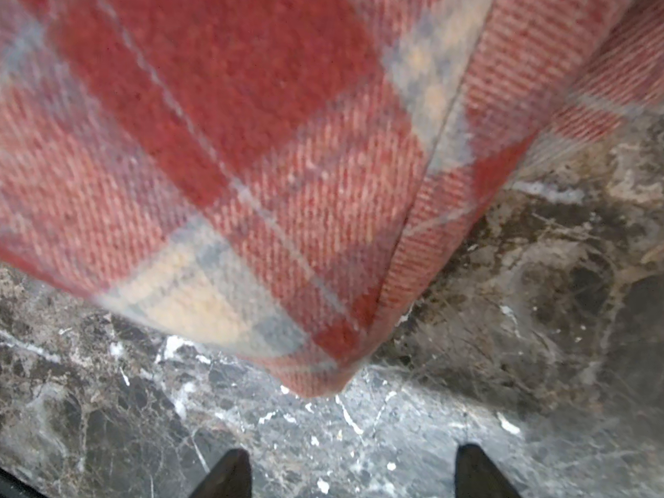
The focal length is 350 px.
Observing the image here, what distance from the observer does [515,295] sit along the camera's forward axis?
0.394ft

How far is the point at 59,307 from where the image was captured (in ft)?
0.632

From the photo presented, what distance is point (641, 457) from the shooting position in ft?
0.362

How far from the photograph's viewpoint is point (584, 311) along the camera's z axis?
0.372ft

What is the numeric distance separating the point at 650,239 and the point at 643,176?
0.062 feet

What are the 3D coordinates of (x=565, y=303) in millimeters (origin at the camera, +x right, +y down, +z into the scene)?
(81, 18, 115)

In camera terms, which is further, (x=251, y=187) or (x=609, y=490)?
(x=609, y=490)

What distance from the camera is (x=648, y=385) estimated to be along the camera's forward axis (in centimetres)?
10.9

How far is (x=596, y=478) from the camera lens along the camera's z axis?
0.115 meters

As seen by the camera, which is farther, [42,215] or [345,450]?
[345,450]

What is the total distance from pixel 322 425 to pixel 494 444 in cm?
6.9

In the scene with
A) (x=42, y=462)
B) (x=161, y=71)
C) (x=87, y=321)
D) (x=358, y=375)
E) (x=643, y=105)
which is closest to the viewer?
(x=161, y=71)

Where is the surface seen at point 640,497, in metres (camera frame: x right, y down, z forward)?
(0.108, 0.081, 0.111)

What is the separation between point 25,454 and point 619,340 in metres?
0.306

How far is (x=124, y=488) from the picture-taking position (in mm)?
190

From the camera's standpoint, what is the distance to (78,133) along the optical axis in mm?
59

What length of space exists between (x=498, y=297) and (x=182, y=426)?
0.156 meters

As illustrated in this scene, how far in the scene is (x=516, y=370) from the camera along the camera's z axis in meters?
0.121

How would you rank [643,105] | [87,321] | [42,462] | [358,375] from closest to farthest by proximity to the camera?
1. [643,105]
2. [358,375]
3. [87,321]
4. [42,462]

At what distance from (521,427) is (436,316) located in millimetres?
49

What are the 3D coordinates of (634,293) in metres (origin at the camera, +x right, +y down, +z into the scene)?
(0.100, 0.014, 0.108)

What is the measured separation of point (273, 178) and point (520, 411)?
0.393ft

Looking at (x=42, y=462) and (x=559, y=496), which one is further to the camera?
(x=42, y=462)
